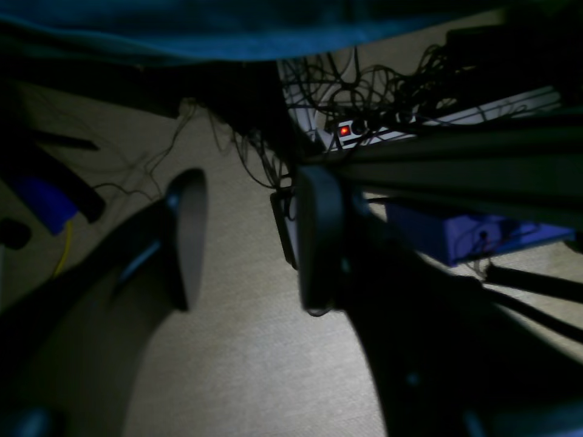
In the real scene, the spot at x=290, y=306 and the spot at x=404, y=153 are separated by 69.8 cm, point to point.
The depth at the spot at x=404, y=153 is 34.2 cm.
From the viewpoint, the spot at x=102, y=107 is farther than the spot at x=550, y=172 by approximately 64.9 cm.
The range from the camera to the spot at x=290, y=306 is 95.1 cm.
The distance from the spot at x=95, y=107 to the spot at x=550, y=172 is 97.1 cm.
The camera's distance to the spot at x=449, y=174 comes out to 28.1 cm.
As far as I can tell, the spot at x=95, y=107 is 84.2 cm from the camera.
